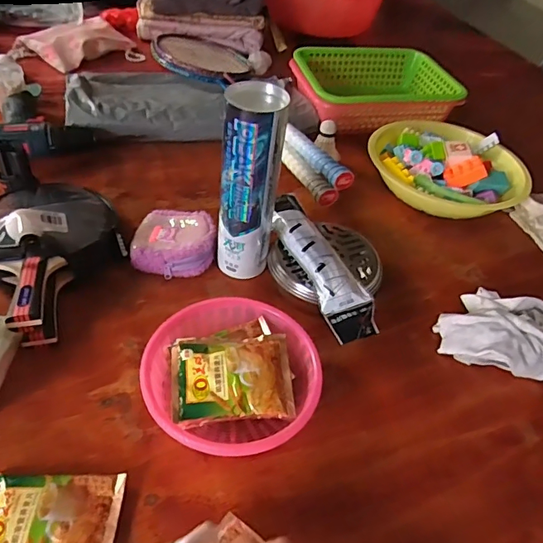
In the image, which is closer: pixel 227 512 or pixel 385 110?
pixel 227 512

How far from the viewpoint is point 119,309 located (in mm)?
552

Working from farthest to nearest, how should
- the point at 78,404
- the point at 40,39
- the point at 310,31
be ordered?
the point at 310,31 → the point at 40,39 → the point at 78,404

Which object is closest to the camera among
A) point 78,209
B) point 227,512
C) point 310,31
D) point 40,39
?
point 227,512

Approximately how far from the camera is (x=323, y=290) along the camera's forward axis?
53.3 centimetres

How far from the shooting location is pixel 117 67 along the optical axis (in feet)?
3.33

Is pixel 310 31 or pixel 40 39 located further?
pixel 310 31

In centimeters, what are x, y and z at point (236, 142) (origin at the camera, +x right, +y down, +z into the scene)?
(-3.6, -13.2, 47.8)

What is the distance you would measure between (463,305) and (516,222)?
0.25m

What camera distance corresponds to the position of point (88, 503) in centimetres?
38.9

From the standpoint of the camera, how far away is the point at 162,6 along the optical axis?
1.03 metres

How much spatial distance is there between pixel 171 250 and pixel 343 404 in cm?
27.2

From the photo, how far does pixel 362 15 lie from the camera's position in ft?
3.94

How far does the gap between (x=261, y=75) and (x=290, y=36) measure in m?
0.15

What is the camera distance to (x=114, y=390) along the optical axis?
477 mm

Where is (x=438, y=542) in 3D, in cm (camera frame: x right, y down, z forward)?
(14.5, 23.6, 40.7)

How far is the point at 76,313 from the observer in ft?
1.76

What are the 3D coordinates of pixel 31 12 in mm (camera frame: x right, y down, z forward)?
(-545, -589, 1060)

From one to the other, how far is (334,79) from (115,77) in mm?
447

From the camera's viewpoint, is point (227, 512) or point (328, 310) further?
point (328, 310)

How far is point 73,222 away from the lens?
582mm

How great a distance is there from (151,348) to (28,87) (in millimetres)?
606

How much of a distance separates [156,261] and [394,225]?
14.19 inches
